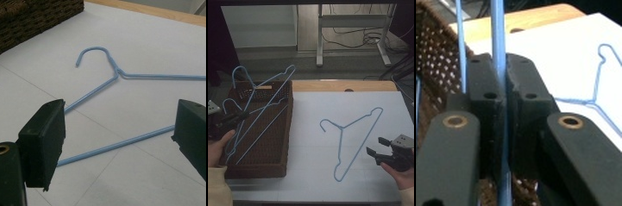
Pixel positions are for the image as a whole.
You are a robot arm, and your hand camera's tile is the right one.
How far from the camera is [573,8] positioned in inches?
31.90

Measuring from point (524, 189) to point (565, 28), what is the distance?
18.11 inches

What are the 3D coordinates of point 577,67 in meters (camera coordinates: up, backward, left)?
(0.065, -0.552, -0.103)

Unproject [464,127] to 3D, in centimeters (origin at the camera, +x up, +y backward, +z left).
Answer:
(-0.7, -7.5, 1.4)

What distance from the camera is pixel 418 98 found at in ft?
1.217

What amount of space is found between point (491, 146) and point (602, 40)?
0.614 meters

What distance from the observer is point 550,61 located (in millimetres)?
543

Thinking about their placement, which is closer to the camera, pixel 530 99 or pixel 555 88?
pixel 530 99

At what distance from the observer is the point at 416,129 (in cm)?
33.7

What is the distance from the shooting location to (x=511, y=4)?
183.1cm

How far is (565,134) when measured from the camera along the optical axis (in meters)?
0.077

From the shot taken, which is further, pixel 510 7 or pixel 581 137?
pixel 510 7

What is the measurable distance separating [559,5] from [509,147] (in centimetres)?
76.5

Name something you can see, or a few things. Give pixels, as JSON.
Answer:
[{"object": "blue hanger", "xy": [499, 23]}]

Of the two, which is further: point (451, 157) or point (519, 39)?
point (519, 39)

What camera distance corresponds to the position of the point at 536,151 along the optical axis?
9.2 centimetres

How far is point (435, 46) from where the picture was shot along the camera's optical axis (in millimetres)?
345
